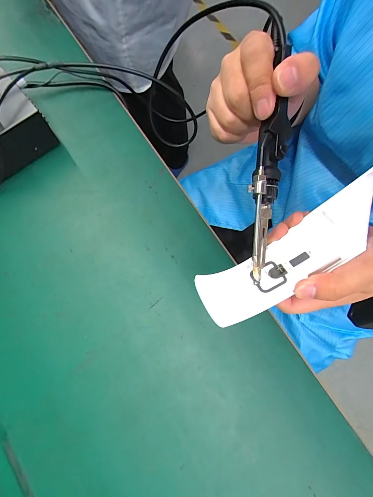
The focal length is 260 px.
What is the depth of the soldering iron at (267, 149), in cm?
20.6
